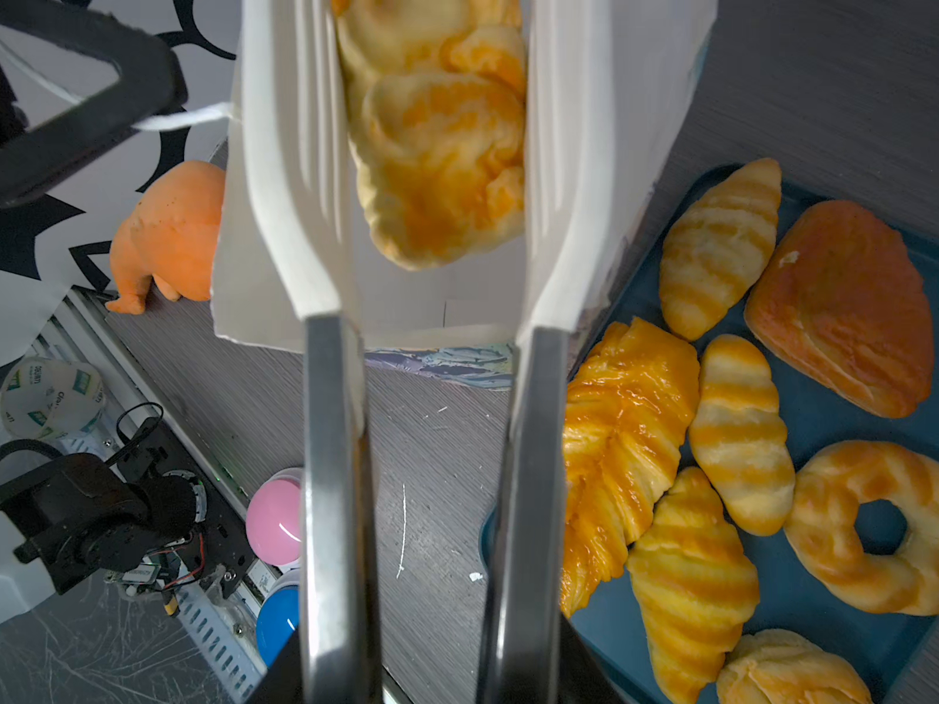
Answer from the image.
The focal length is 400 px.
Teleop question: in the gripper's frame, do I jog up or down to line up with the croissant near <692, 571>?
Down.

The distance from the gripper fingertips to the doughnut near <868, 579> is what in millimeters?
336 mm.

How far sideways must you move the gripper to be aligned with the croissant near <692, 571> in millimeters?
Right: 173 mm.

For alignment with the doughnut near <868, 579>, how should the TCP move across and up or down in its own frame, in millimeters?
Right: 284 mm; down: 147 mm.

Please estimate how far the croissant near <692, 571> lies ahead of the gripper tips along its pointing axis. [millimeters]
110 mm.

